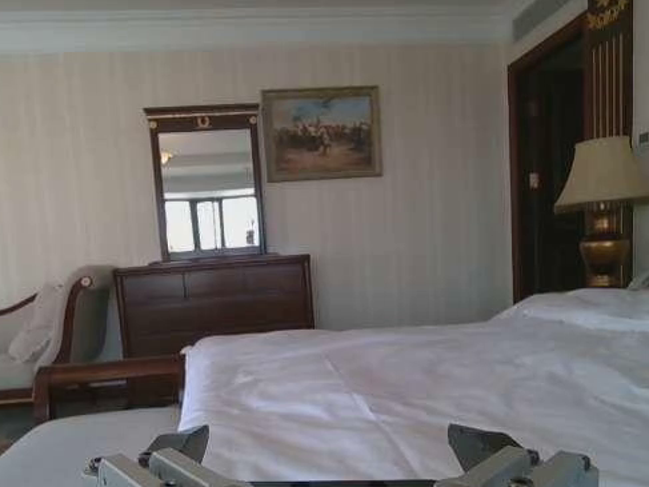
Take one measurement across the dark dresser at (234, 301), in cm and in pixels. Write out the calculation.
Real size: about 113.6 cm
Endpoints: (119, 312), (311, 295)
Size in pixels = sqrt((311 - 119)^2 + (312 - 295)^2) = 193 px
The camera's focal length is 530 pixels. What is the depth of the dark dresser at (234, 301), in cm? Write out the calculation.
Distance from the camera = focal length * real size / size in pixels = 530 * 113.6 / 193 = 312.0 cm
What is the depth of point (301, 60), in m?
3.52
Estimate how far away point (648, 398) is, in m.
0.80
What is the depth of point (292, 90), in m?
3.52
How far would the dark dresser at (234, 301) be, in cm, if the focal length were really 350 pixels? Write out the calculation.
Distance from the camera = focal length * real size / size in pixels = 350 * 113.6 / 193 = 206.0 cm
